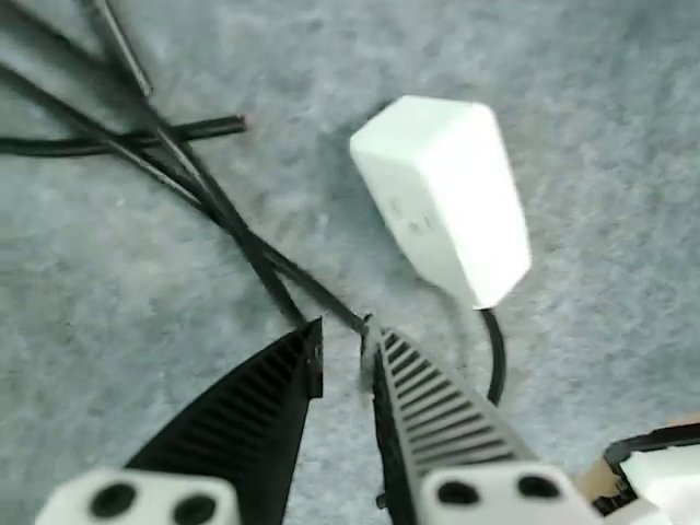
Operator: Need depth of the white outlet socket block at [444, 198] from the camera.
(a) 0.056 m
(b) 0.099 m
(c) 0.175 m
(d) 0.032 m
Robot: (b) 0.099 m
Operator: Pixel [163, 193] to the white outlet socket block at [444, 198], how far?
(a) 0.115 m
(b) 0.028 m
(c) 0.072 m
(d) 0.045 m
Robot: (c) 0.072 m
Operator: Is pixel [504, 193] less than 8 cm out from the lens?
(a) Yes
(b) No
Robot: (b) No
